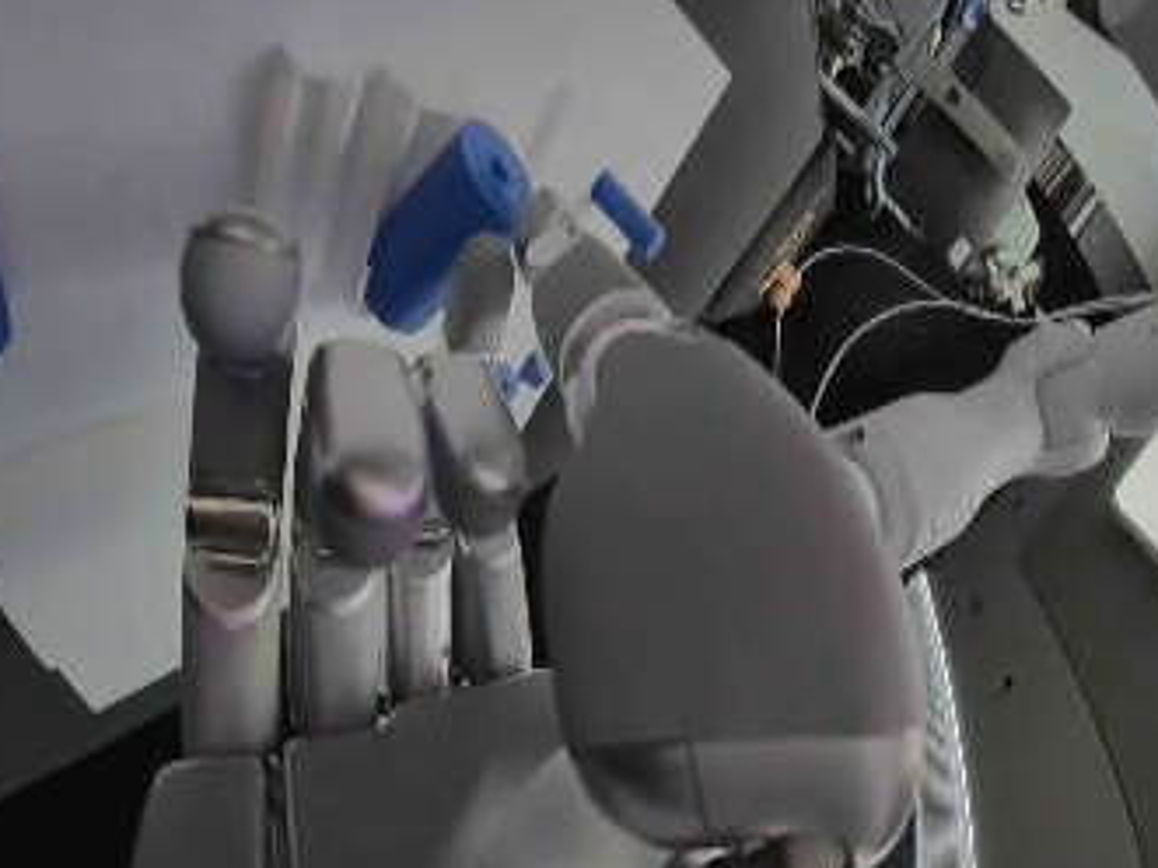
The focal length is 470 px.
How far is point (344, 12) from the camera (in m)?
0.102
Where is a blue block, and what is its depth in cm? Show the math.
Pixel: (449, 229)
Edge pixels: (373, 309), (516, 151)
Span in the image = sqrt((516 - 373)^2 + (309 - 151)^2) = 213 px
Physical span ≈ 6.3 cm
Depth = focal length * physical span / span in the image = 470 * 6.3 / 213 = 13.9 cm
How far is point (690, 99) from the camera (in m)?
0.251
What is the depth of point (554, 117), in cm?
18.3
